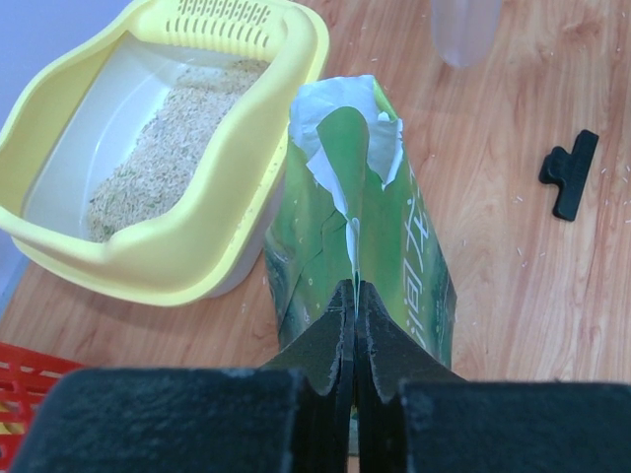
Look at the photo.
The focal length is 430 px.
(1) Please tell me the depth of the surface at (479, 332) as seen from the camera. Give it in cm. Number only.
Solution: 38.7
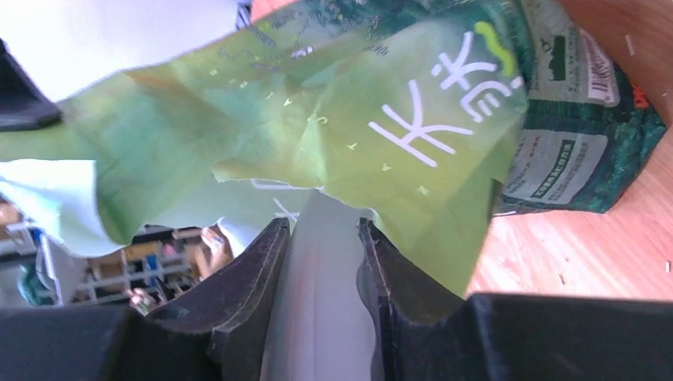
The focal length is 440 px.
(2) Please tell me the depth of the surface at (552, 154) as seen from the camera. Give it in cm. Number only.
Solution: 21.6
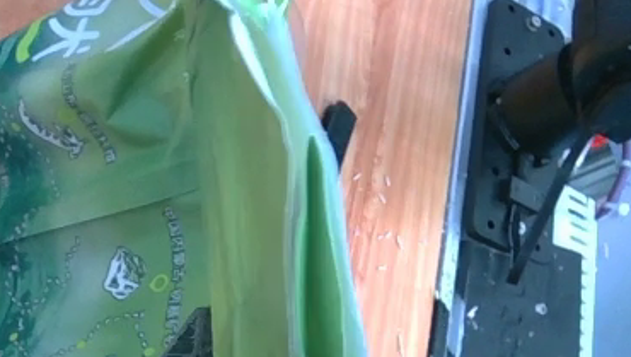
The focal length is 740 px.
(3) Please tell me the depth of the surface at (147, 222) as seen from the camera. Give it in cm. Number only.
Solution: 18.3
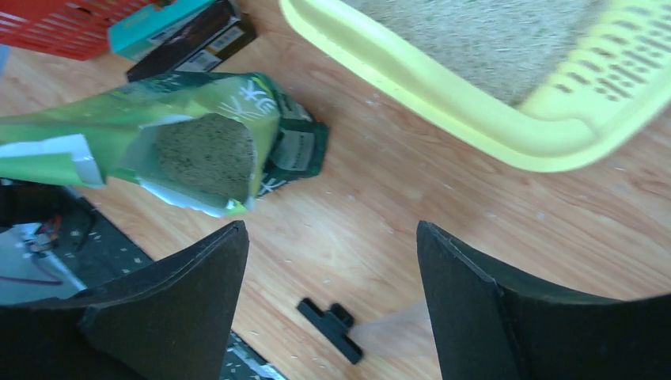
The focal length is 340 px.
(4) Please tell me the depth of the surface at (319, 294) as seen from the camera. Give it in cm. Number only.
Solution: 43.2
